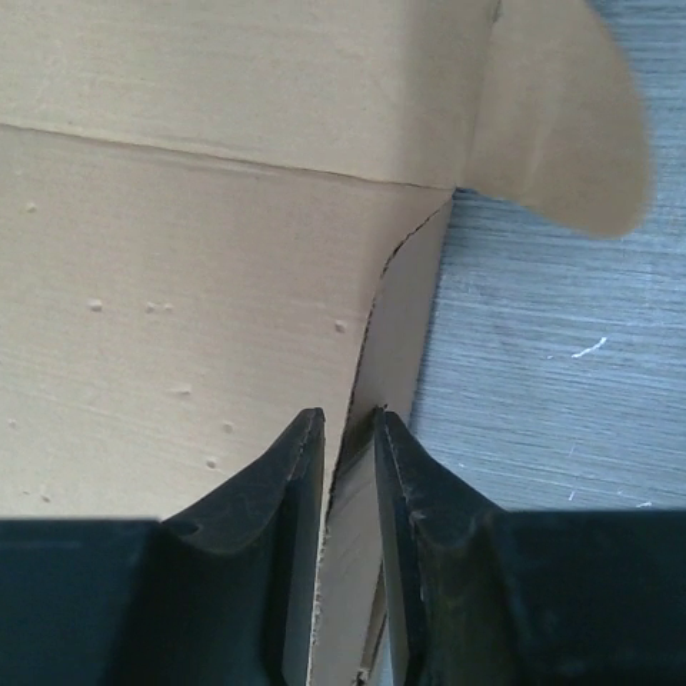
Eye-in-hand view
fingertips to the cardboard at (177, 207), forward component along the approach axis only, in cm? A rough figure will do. about 8 cm
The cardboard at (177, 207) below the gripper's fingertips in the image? no
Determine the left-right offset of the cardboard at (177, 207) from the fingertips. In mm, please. 59 mm to the left
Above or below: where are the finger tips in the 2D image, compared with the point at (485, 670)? above
